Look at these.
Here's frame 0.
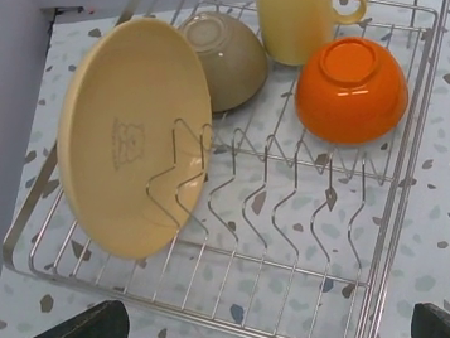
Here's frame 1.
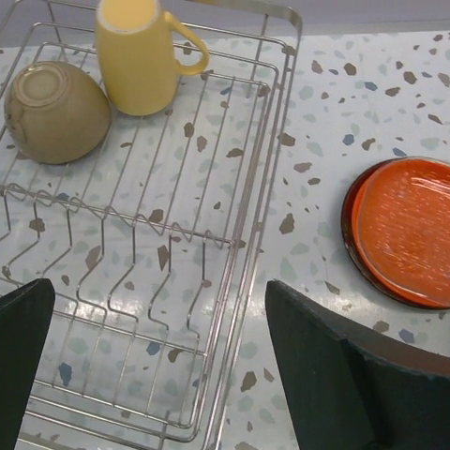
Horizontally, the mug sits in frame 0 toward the right.
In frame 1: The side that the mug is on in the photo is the left.
